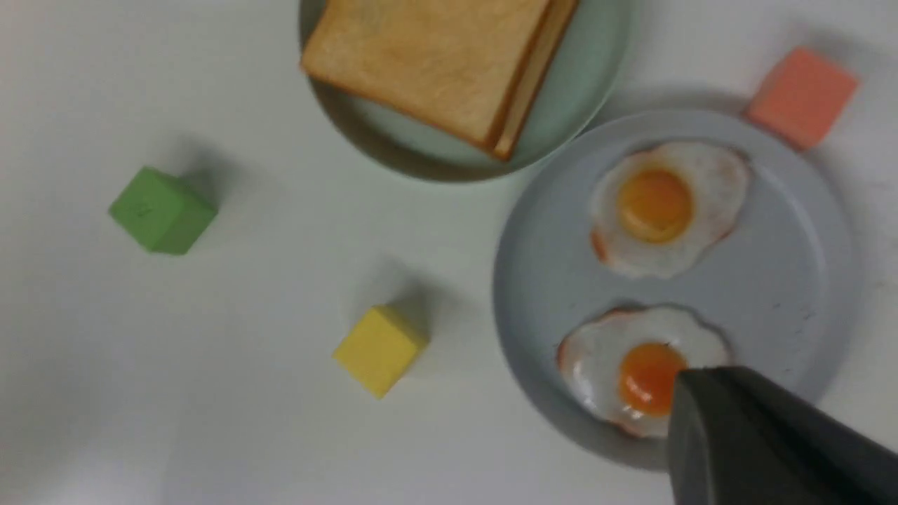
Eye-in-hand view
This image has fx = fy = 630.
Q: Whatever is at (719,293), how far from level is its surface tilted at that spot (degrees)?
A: 1
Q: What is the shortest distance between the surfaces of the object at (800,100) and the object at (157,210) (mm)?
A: 298
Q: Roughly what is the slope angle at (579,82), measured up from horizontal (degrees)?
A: 15
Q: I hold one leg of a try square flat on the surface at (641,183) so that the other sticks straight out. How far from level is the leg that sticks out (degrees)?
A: 80
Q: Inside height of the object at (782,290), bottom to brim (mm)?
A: 15
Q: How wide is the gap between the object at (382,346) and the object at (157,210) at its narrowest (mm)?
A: 113
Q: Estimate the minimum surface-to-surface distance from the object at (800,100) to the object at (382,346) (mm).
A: 202
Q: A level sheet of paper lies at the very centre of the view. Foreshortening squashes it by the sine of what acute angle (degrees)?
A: 82
